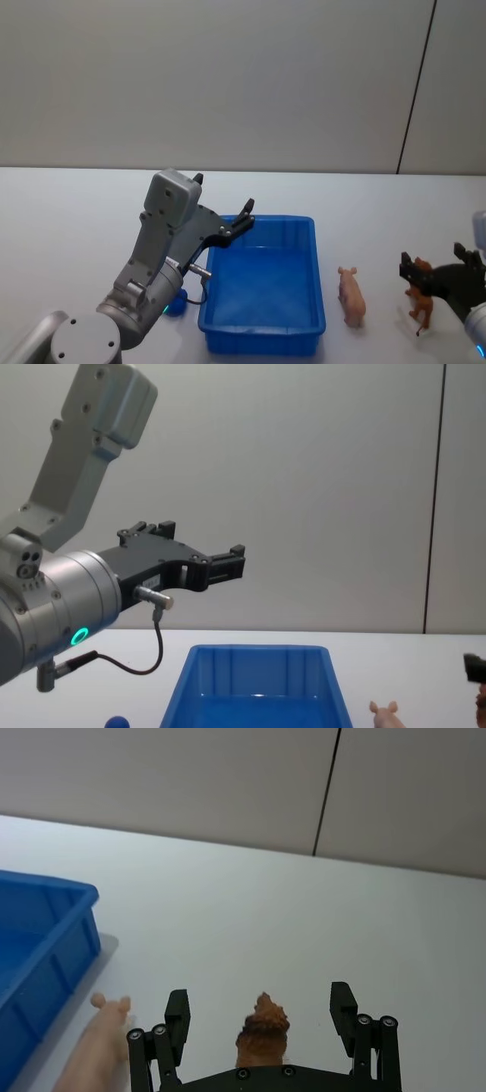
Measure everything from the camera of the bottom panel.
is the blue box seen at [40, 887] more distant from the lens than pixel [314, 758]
No.
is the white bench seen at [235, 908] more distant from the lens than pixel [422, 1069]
Yes.
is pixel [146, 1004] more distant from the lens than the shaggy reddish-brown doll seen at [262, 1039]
Yes.
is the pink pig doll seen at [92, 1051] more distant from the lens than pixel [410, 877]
No.
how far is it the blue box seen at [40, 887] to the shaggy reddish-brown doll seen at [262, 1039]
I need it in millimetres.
246 mm.
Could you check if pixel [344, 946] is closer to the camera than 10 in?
No.
